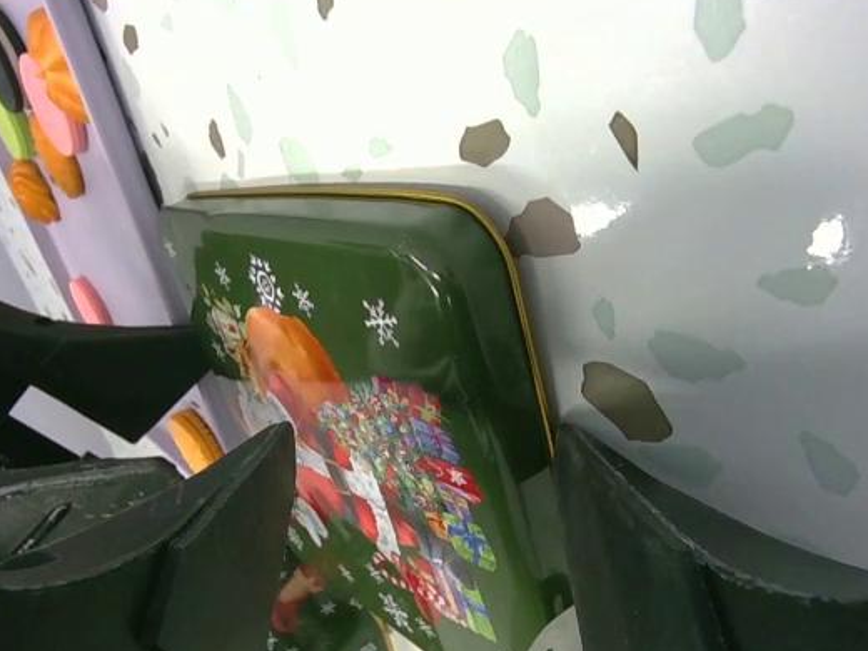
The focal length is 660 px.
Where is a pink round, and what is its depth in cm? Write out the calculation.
Position in the image: (67, 134)
Edge pixels: (18, 67), (80, 152)
Span in pixels = sqrt((80 - 18)**2 + (152 - 67)**2) = 105 px
Real span ~ 5.0 cm
Depth = focal length * real span / span in pixels = 660 * 5.0 / 105 = 31.4 cm
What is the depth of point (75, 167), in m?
0.320
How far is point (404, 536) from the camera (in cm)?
19.7
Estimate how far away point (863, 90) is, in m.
0.079
